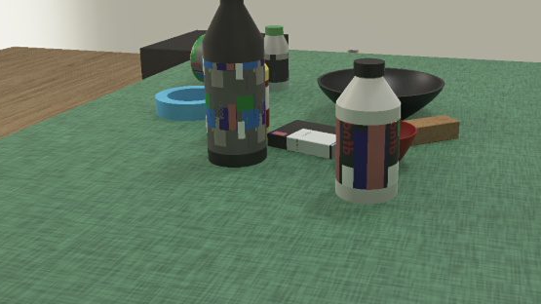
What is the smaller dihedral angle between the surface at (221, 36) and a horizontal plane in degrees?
Approx. 62°.
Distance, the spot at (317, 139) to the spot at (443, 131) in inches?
Approx. 6.5 inches.
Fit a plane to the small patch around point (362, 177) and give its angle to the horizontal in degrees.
Approx. 90°.
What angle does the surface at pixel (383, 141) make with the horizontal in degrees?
Approx. 90°.
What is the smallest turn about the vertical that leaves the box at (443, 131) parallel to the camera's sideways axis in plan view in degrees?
Approx. 20°.
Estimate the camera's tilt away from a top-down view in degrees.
Approx. 70°.
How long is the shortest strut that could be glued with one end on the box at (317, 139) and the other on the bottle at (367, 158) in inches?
Approx. 2.5 inches.
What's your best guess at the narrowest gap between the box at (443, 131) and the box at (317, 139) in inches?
Approx. 2.1 inches.
